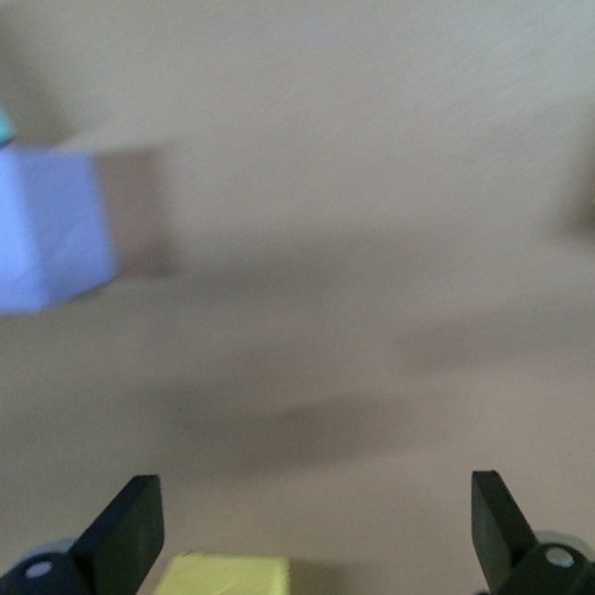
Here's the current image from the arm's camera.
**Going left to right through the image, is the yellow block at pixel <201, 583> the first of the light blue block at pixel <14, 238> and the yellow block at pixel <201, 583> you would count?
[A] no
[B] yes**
A

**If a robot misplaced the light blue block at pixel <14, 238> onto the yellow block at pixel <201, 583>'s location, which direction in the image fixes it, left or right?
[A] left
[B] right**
A

